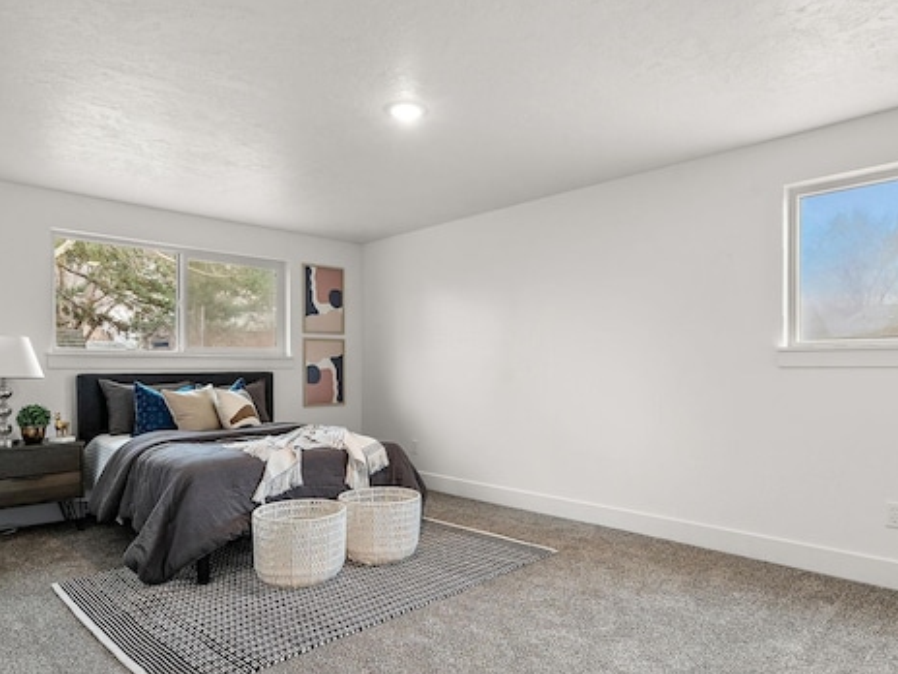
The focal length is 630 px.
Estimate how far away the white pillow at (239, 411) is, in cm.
455.3
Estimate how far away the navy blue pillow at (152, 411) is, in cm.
438.7
